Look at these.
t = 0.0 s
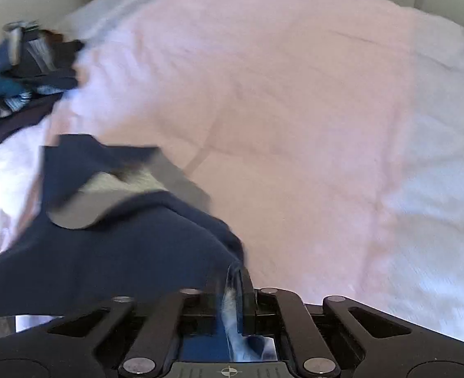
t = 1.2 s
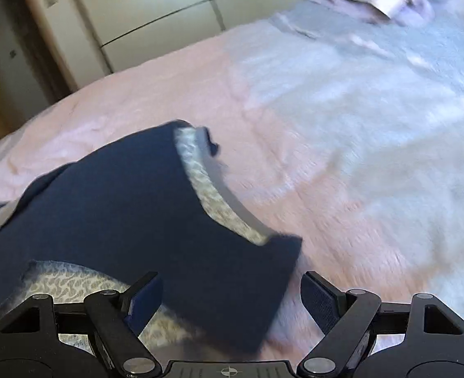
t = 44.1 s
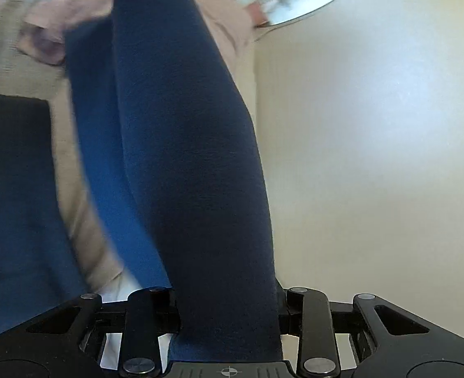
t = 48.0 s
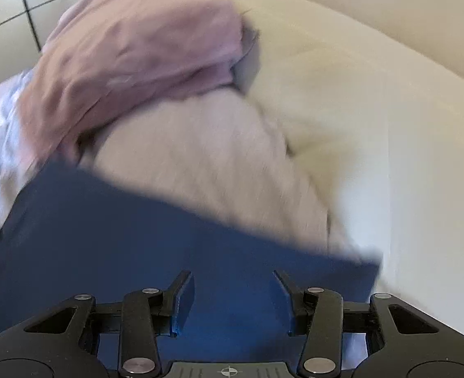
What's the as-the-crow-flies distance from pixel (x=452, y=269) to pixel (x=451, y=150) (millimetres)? 133 millimeters.
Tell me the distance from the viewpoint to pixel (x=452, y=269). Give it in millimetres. 265 millimeters.
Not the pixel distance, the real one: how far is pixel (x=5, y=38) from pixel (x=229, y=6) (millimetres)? 2063 millimeters.
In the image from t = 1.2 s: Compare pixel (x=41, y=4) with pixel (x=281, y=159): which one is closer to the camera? Pixel (x=281, y=159).
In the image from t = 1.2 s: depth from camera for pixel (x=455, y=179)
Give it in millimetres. 196 millimeters.
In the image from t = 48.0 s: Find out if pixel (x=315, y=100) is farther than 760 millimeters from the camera No.
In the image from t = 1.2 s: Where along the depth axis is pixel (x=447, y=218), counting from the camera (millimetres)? 173 millimeters.
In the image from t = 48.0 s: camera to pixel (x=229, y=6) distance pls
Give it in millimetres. 479 millimeters.
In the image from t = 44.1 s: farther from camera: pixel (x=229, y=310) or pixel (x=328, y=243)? Pixel (x=328, y=243).
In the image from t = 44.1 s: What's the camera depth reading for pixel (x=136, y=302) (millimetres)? 88 millimeters.
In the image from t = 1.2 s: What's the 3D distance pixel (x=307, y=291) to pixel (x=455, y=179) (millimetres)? 175 millimeters.
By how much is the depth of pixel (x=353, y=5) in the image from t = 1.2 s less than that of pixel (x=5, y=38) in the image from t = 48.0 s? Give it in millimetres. 791 millimeters.
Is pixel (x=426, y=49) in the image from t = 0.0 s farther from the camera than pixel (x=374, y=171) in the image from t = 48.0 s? Yes.
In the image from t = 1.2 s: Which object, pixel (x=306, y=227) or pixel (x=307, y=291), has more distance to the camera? Pixel (x=306, y=227).
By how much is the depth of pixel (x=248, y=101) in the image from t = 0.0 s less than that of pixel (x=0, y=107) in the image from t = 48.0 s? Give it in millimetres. 228 millimeters.
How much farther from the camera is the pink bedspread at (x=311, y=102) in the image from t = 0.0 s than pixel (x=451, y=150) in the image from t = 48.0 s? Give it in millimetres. 270 millimeters.
